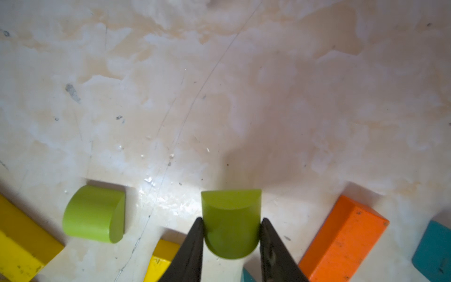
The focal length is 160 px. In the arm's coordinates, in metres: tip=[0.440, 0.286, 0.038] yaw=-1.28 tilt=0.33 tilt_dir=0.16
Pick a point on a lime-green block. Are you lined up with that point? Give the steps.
Lime-green block: at (231, 205)
Spot straight below the gripper: (226, 230)
Offset right in the image ≈ 0.002 m
Offset up in the image ≈ 0.018 m
Image right, in the arm's axes = (cos(yaw), sin(yaw)) = (cos(-1.28), sin(-1.28)) = (0.287, -0.958)
Image up, in the arm's axes = (-sin(yaw), cos(yaw)) = (0.958, 0.287)
Move = offset right · image right + offset up · image up = 0.002 · (0.287, -0.958) + 0.018 · (0.958, 0.287) = (0.018, 0.003) m
Goal = tip + move = (0.440, 0.286) + (0.018, 0.003) = (0.458, 0.289) m
Length of the move = √(0.018² + 0.003²) = 0.018 m
Lined up (within 0.02 m)? 0.018 < 0.02, so yes
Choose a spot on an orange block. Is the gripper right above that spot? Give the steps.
Orange block: at (342, 239)
Spot straight below the gripper: (226, 230)
Offset right in the image ≈ 0.083 m
Offset up in the image ≈ -0.018 m
Image right, in the arm's axes = (cos(yaw), sin(yaw)) = (cos(-1.28), sin(-1.28)) = (0.287, -0.958)
Image up, in the arm's axes = (-sin(yaw), cos(yaw)) = (0.958, 0.287)
Move = offset right · image right + offset up · image up = 0.083 · (0.287, -0.958) + (-0.018) · (0.958, 0.287) = (0.007, -0.085) m
Goal = tip + move = (0.440, 0.286) + (0.007, -0.085) = (0.447, 0.201) m
Length of the move = √(0.007² + (-0.085)²) = 0.085 m
Lined up (within 0.02 m)? 0.085 ≥ 0.02, so no
